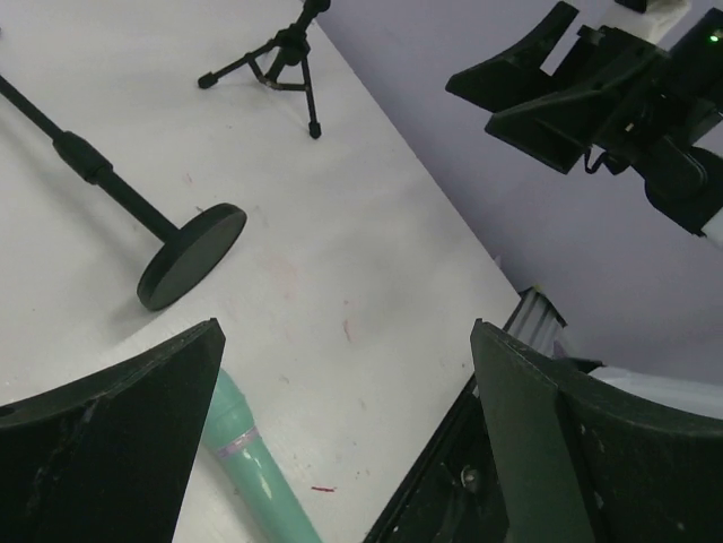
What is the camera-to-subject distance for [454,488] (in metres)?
0.492

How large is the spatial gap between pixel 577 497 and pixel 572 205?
690 mm

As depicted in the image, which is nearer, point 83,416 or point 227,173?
point 83,416

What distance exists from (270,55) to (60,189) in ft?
1.201

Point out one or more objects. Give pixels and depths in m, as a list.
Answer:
- green microphone [243, 453]: 0.341 m

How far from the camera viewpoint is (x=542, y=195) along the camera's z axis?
0.701m

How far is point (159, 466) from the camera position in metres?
0.105

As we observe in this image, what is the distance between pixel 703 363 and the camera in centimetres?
68.8

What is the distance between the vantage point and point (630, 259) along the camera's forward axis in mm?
675

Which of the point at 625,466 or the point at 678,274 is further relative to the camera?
the point at 678,274

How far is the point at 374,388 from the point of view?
488 mm

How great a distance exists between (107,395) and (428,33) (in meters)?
0.732

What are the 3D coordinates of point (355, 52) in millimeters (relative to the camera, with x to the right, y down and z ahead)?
(-16, -386, 759)

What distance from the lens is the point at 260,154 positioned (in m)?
0.535

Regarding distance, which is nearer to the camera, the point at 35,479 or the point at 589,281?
the point at 35,479

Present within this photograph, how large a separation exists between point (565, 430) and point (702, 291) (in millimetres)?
727

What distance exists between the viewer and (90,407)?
0.080 metres

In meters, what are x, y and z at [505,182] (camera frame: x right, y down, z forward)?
(0.232, -0.154, 0.724)
